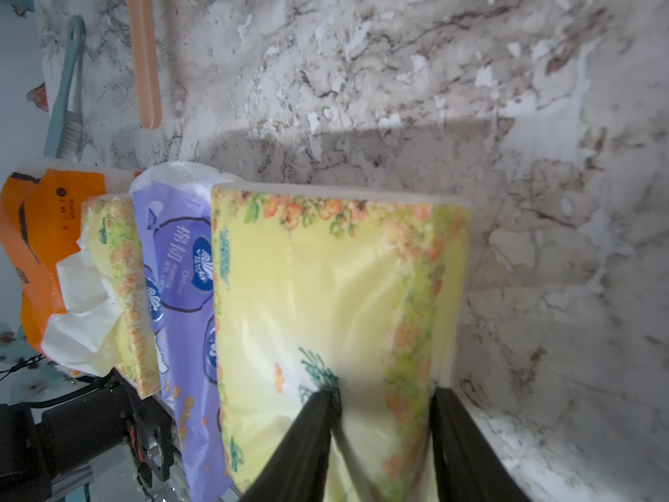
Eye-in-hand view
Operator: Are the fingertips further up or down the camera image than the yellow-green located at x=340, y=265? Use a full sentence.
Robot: The fingertips are further down in the camera image.
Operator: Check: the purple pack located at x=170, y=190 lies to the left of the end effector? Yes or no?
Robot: yes
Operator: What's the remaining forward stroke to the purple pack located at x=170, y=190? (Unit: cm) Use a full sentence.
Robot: The axial distance from the jaws to the purple pack located at x=170, y=190 is 7 cm.
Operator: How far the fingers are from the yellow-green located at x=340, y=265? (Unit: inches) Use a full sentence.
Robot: From the fingertips, the distance to the yellow-green located at x=340, y=265 comes to 2 in.
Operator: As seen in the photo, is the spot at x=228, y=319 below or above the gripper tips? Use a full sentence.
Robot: The spot at x=228, y=319 appears above the gripper tips in the photo.
